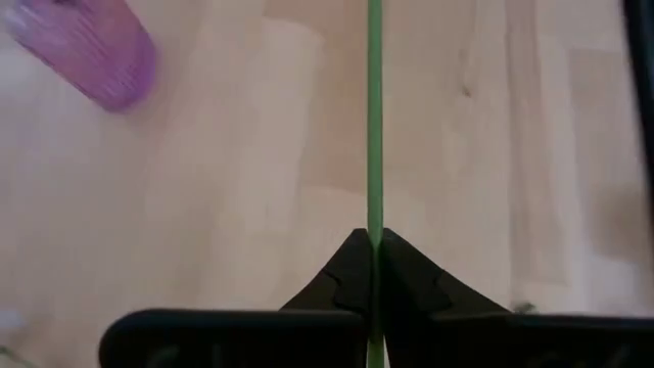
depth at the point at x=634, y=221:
22cm
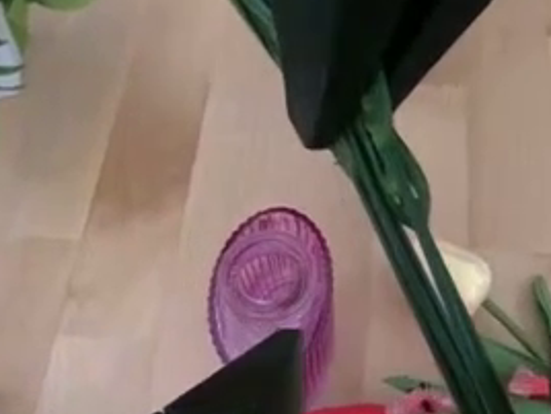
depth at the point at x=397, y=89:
12cm
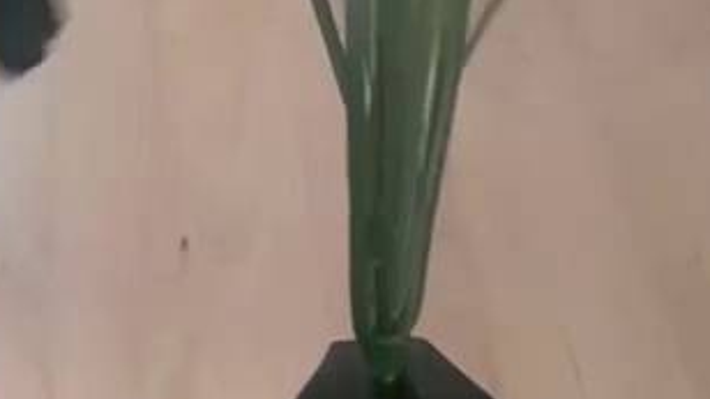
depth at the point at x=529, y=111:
25cm
